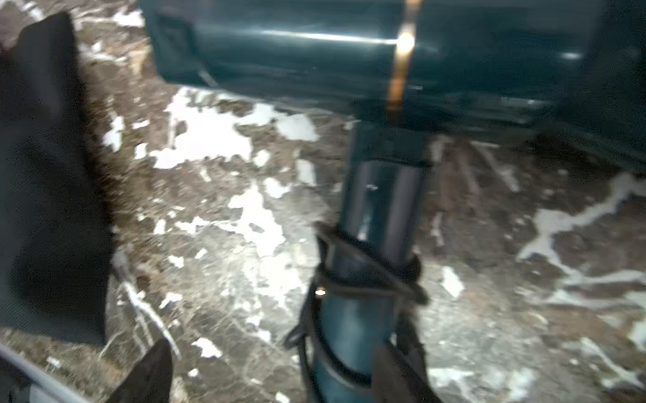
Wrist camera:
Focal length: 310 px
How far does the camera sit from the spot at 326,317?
~6 in.
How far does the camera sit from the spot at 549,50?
~3 in.
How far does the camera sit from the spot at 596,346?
~6 in.
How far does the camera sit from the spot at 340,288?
~5 in.
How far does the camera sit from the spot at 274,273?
~7 in.
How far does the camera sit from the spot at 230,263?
~7 in.
